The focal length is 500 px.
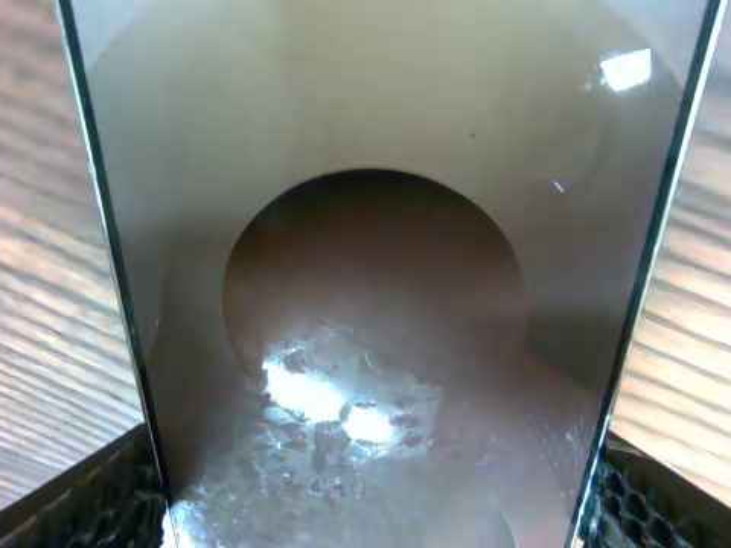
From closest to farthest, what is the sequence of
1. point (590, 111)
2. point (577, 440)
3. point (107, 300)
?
1. point (590, 111)
2. point (577, 440)
3. point (107, 300)

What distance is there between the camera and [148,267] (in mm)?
74

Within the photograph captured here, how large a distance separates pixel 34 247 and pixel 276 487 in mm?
75

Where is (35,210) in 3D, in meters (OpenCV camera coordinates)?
(-0.070, -0.013, 0.106)

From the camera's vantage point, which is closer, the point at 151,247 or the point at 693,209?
the point at 151,247

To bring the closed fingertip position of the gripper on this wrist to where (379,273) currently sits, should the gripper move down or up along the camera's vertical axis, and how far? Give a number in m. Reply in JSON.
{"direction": "up", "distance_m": 0.034}

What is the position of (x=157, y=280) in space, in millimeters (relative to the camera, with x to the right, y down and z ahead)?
(-31, 1, 75)

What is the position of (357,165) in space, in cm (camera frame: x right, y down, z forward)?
(-0.1, -1.5, 6.7)

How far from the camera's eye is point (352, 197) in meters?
0.069

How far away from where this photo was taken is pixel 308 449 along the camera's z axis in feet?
0.281

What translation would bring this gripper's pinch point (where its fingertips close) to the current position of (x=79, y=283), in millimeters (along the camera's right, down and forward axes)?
(-66, -32, 18)

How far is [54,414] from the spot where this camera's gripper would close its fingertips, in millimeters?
92

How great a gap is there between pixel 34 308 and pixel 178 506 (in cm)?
6.1

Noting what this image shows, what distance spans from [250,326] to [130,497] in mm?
34

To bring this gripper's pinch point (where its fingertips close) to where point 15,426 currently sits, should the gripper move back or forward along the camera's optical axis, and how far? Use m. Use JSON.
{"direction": "forward", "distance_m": 0.040}

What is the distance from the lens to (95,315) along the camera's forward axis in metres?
0.117

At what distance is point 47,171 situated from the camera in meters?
0.102

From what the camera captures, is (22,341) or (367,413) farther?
(22,341)

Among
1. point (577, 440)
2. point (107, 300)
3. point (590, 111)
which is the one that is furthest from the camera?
point (107, 300)

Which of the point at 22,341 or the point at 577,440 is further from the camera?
the point at 22,341

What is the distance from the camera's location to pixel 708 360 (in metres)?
0.116

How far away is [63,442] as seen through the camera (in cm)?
13.7

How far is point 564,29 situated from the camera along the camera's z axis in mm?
59

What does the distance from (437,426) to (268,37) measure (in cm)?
6.4

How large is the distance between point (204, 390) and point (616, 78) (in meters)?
0.075

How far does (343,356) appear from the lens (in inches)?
3.08

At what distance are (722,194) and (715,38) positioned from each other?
0.030 m
